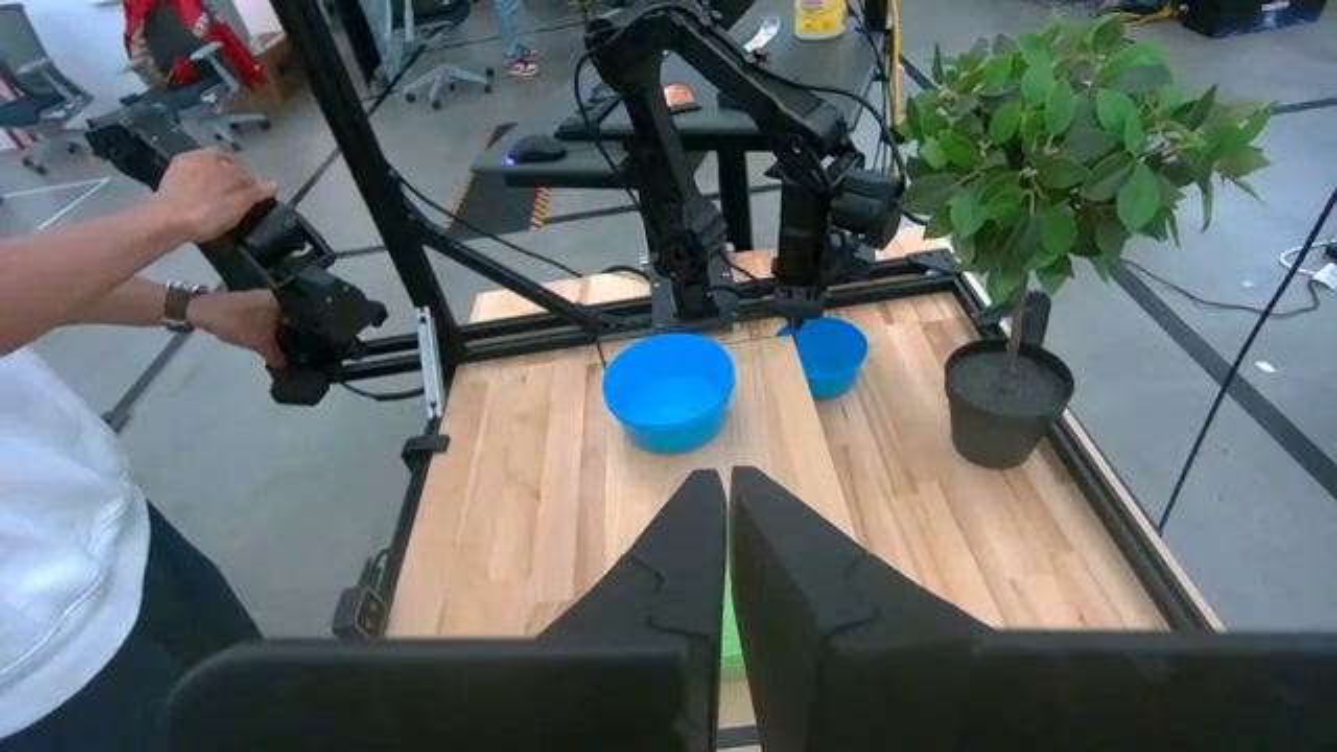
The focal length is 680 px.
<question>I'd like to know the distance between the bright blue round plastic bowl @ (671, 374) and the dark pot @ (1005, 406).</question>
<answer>13.2 in</answer>
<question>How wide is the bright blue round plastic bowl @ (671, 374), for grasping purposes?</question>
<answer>4.4 in</answer>
